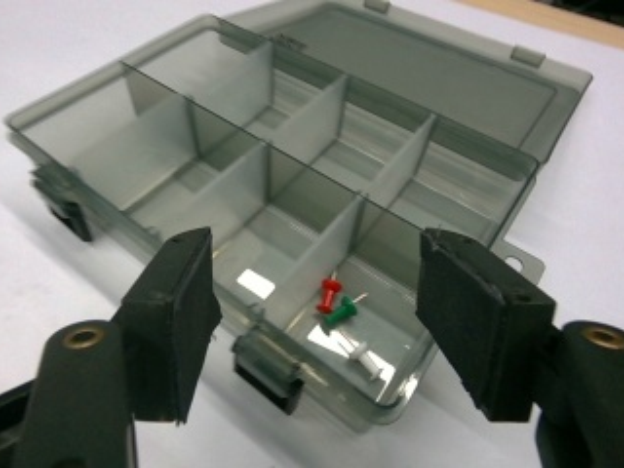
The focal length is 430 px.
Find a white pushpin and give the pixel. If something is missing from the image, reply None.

(x=363, y=355)

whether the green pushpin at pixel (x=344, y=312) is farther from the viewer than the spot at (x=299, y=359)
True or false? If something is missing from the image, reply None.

True.

